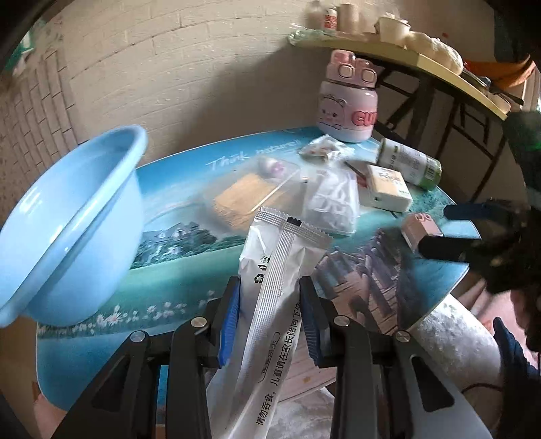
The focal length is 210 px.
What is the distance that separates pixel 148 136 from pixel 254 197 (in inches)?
30.21

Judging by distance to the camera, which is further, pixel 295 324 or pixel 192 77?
pixel 192 77

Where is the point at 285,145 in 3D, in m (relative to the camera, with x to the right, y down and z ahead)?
(0.024, -0.130, 0.305)

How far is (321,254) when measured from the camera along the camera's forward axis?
0.429ft

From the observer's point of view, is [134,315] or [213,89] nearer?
[134,315]

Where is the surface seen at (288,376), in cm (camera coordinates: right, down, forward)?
(1.1, 9.3, 10.7)

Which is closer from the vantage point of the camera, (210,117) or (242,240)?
(242,240)

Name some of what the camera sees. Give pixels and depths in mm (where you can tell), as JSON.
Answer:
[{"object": "long white sachet", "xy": [277, 270], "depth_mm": 115}, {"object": "light blue basin", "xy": [68, 216]}]

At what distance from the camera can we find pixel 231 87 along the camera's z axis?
635 millimetres

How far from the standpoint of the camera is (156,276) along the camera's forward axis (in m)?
0.158

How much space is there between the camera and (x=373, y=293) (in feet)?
0.466

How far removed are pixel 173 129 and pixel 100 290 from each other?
0.781 metres

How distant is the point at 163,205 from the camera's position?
0.725 feet

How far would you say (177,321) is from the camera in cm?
13.3

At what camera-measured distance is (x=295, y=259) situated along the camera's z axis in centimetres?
12.3

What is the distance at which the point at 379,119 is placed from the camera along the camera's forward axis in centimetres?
52.1

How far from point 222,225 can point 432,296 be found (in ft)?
0.677

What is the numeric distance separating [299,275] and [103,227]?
0.428 ft
